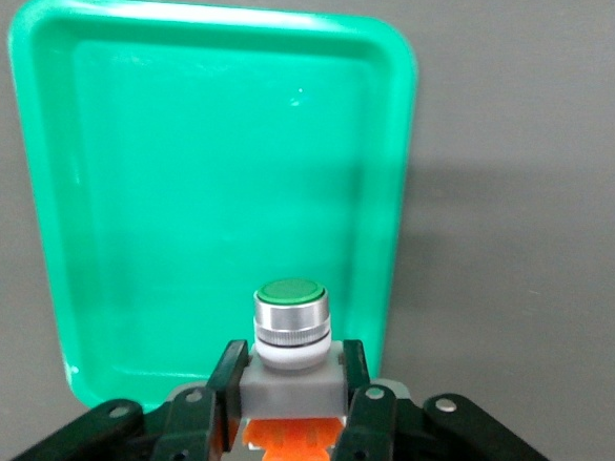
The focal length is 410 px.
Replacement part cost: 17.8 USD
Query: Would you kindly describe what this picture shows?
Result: A black gripper with an orange part holds a grey block topped by a silver and white piece with a green cap, with a green tray on a grey surface beneath it.
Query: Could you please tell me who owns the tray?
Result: I'm afraid I can't tell who owns the tray from the photo.
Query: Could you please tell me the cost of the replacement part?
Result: 17.8 USD
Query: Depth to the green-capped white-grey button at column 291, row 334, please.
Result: 137 mm
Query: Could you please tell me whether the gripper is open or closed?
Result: The gripper appears to be closed around a grey block.
